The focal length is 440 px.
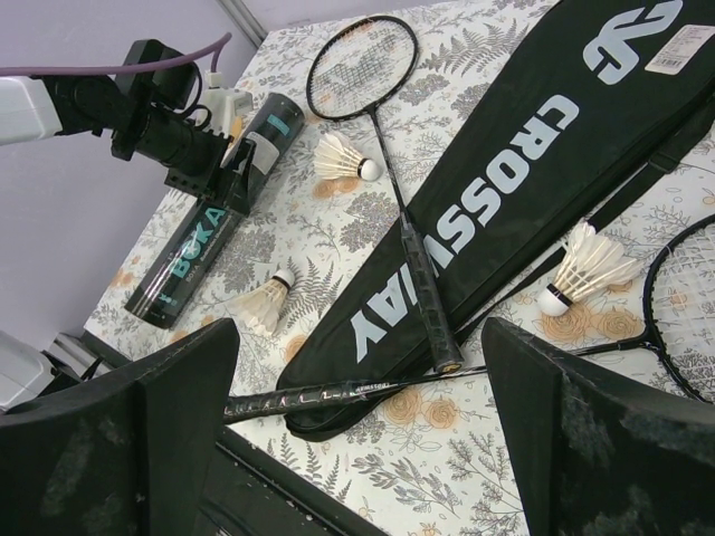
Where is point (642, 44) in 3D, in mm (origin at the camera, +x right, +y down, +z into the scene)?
(302, -246, 464)

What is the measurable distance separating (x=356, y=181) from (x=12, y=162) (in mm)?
550

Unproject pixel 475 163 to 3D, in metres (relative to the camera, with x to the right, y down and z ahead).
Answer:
(0.132, -0.127, 0.508)

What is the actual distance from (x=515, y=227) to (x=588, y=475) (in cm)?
39.4

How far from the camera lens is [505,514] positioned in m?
0.348

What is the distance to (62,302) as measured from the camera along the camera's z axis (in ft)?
2.546

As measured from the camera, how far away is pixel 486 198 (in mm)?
480

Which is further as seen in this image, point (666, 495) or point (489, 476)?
point (489, 476)

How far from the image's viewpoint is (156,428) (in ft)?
0.301

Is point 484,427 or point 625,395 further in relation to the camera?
point 484,427

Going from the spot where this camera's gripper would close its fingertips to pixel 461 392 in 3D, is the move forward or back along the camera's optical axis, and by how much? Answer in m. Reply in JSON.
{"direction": "forward", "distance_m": 0.258}

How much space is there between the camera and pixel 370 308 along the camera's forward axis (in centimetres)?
48.8

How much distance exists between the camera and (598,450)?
77 mm

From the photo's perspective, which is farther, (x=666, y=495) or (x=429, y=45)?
(x=429, y=45)

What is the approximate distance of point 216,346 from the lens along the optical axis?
129mm

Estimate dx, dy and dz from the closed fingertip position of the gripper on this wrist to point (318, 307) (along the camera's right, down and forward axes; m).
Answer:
(-0.050, 0.023, 0.382)

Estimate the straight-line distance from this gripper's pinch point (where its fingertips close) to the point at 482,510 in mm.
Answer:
291

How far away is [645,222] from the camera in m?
0.398

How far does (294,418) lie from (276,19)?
82.1 centimetres

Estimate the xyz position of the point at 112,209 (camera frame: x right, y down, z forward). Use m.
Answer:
(-0.465, -0.118, 0.809)

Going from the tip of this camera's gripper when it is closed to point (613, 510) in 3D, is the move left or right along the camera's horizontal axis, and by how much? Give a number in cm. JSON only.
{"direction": "right", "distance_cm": 4.4}

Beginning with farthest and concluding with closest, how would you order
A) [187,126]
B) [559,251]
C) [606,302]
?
[187,126] → [559,251] → [606,302]

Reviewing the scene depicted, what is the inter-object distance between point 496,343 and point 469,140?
441 millimetres

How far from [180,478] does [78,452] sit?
0.137 feet

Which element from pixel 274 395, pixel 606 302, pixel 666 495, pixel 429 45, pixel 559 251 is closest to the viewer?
pixel 666 495

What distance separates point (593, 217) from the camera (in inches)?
16.34

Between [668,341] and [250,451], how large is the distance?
0.422 m
